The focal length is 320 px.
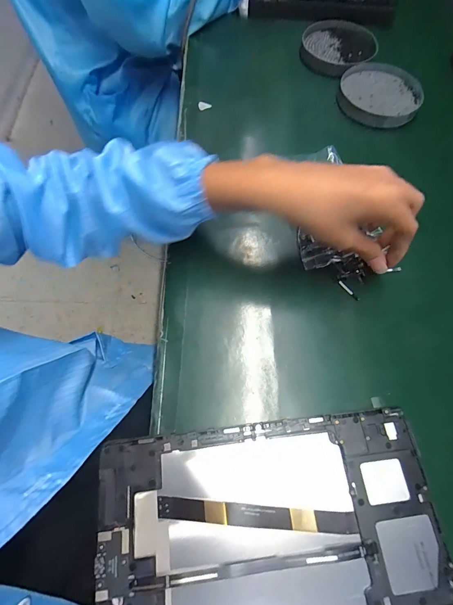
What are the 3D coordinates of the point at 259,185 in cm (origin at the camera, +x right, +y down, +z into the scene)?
(2.6, -9.3, 25.7)

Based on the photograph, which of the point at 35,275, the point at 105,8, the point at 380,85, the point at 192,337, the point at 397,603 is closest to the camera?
the point at 397,603

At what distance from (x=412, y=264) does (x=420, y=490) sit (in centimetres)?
21.7

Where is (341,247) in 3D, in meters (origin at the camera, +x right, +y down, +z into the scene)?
(0.100, -0.048, 0.280)

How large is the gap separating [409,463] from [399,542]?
53mm

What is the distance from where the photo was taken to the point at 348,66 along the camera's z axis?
480 mm

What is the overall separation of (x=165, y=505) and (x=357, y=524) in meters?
0.137

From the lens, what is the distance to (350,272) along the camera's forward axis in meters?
0.340

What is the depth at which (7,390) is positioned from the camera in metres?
0.238

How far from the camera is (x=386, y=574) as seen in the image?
0.717ft

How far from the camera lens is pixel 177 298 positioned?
328mm

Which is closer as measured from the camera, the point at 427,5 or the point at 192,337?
the point at 192,337

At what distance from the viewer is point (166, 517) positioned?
22.7cm

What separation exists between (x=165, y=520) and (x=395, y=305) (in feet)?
0.948

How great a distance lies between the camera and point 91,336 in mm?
436

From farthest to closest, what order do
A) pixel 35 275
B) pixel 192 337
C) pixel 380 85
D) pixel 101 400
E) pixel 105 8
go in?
pixel 35 275 > pixel 105 8 > pixel 380 85 > pixel 101 400 > pixel 192 337

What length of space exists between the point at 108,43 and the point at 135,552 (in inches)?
29.53

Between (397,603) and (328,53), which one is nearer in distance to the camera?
(397,603)

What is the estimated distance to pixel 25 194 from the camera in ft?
0.831

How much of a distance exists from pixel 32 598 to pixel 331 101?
25.45 inches

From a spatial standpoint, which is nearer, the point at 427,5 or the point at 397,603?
the point at 397,603

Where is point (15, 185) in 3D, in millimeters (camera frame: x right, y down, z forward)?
(-161, -89, 246)

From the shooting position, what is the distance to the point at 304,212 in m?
0.265
